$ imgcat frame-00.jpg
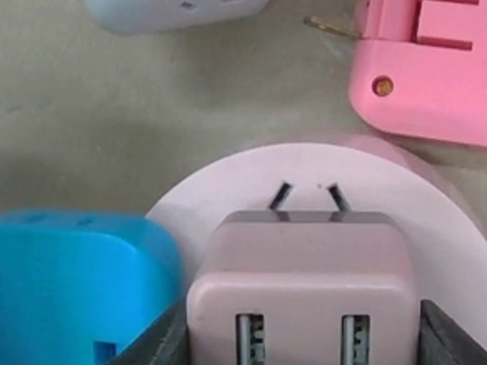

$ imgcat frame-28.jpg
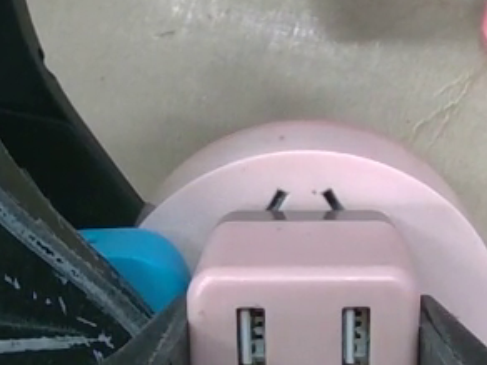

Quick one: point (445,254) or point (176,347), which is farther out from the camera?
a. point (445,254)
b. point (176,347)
a
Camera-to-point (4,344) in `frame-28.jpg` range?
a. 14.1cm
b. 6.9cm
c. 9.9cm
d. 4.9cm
a
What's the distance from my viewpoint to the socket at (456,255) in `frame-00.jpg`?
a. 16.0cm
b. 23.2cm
a
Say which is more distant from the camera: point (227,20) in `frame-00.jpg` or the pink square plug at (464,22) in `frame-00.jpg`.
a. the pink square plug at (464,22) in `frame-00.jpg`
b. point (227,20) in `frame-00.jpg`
b
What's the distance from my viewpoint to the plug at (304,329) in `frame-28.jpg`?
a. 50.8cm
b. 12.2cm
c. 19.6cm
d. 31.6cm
b
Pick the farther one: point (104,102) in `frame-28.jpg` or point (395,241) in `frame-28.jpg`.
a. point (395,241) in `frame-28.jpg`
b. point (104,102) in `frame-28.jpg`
b
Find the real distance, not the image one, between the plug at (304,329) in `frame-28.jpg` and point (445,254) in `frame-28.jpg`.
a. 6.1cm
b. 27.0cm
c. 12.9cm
a
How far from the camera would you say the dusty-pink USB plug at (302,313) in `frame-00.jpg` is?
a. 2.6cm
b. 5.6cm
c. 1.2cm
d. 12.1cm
d
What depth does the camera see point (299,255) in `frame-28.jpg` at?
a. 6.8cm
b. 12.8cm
b
